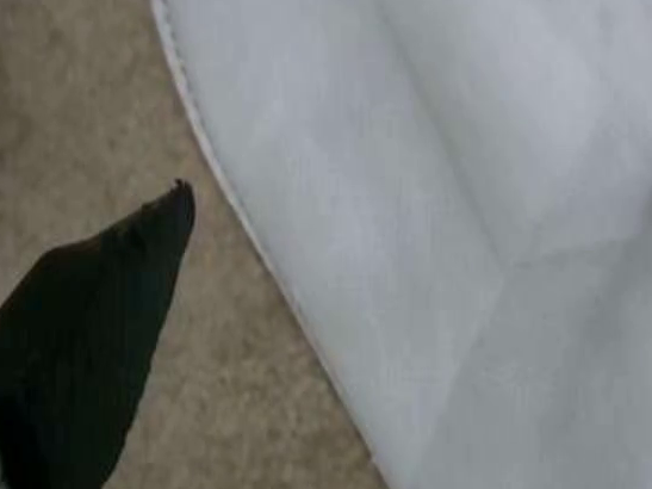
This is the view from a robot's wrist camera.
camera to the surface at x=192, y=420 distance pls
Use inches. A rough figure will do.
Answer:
About 7 in
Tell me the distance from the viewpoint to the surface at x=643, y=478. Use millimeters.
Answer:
About 119 mm
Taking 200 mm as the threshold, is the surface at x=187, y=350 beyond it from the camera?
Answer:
Nope
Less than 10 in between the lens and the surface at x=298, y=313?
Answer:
Yep
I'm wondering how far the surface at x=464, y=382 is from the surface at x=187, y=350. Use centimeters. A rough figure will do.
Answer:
About 8 cm
